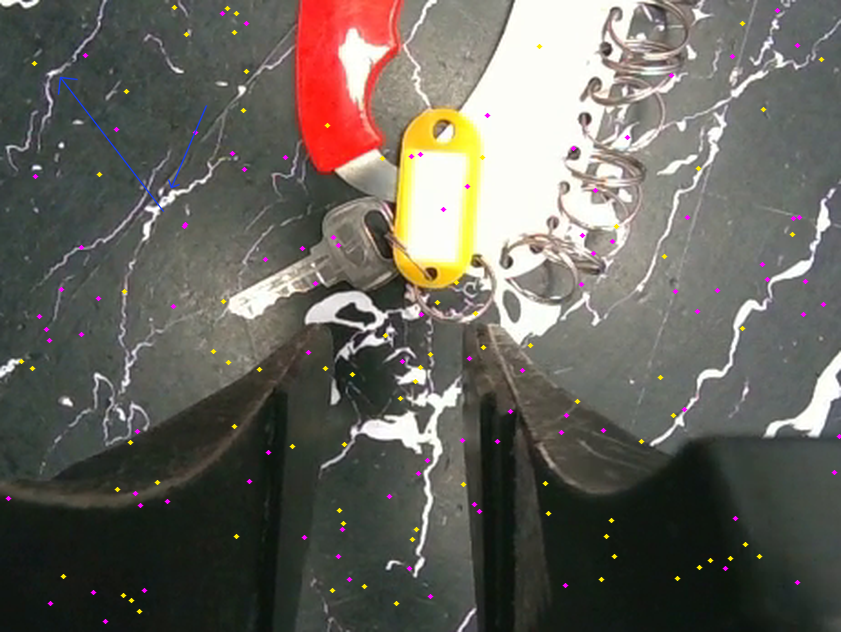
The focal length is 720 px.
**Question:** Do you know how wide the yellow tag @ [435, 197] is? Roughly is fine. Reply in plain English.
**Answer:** 22 millimetres or so.

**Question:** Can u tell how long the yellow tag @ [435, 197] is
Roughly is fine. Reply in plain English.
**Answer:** I make the yellow tag @ [435, 197] about 48 millimetres.

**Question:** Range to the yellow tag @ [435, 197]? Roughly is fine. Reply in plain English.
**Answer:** Around 191 millimetres.

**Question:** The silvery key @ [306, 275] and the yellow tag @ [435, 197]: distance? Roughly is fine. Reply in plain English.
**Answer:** Straight line: 43 millimetres.

